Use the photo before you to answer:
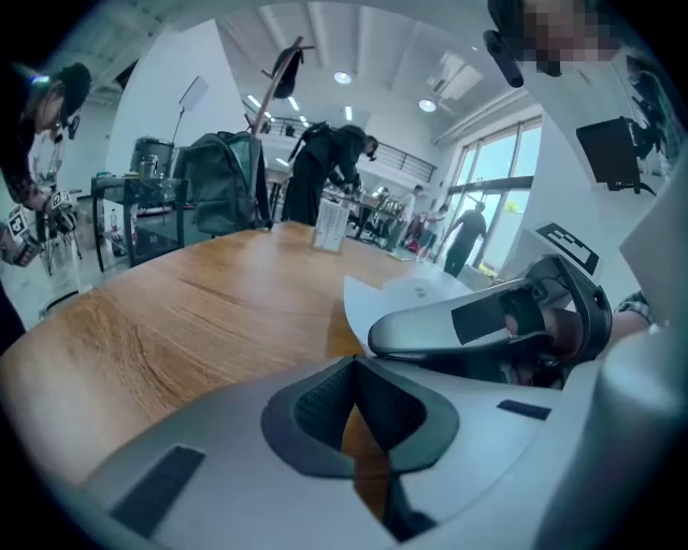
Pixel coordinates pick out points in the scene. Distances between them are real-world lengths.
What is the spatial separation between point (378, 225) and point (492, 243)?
97.55 inches

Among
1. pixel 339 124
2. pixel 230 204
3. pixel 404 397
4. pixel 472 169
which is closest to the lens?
pixel 404 397

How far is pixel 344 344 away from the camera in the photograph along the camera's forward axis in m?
0.178

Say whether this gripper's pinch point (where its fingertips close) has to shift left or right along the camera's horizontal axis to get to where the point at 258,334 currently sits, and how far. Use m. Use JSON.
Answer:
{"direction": "left", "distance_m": 0.103}

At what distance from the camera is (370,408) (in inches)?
3.22

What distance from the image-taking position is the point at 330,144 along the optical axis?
3.991 feet

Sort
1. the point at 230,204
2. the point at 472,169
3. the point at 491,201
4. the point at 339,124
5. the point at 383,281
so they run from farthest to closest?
the point at 339,124
the point at 472,169
the point at 491,201
the point at 230,204
the point at 383,281

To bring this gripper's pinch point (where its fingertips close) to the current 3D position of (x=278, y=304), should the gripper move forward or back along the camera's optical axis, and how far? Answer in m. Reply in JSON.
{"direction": "forward", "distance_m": 0.094}

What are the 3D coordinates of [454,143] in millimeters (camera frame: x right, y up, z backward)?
(3552, 4543, -4090)

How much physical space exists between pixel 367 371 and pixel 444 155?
717.7cm

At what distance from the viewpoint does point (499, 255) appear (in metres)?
2.527

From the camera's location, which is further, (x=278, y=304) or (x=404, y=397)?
(x=278, y=304)

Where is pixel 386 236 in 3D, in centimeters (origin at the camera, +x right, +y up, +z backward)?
(77.5, 83.4, -340.2)

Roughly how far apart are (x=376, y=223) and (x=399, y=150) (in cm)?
425.7

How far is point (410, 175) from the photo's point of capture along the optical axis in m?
5.270

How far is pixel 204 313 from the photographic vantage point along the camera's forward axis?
0.142 m

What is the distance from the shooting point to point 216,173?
444 millimetres

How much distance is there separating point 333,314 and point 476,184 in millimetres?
5317

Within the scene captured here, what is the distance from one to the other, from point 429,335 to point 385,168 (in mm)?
6590

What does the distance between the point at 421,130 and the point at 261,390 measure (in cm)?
736.8

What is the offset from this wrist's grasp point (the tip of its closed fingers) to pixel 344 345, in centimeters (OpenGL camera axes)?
(-1.5, -2.6, -6.7)

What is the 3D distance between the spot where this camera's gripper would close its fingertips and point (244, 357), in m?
0.105

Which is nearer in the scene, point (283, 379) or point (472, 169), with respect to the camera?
point (283, 379)

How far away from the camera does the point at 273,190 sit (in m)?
2.756

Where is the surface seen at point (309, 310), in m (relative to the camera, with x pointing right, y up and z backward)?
(-0.056, -0.048, -0.214)

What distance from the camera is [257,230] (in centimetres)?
47.6
